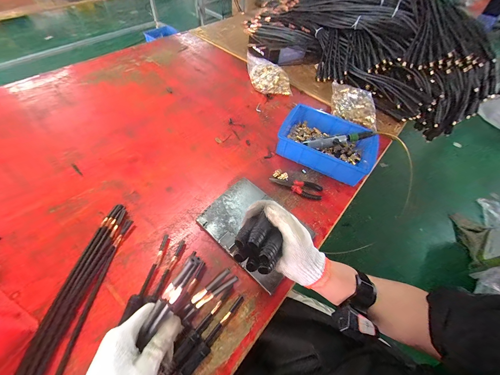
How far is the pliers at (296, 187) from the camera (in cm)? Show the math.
Edges: (270, 180), (321, 196)
True span parallel to the image plane ≈ 16.3 cm
Span in the image = √((321 - 270)² + (196 - 180)²) = 53 px
Focal length ≈ 210 px
Depth = focal length × true span / span in the image = 210 × 16.3 / 53 = 64.6 cm
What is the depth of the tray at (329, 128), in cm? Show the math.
Edges: (281, 124), (374, 164)
True span parallel to the image plane ≈ 33.8 cm
Span in the image = √((374 - 281)² + (164 - 124)²) = 101 px
Depth = focal length × true span / span in the image = 210 × 33.8 / 101 = 70.3 cm
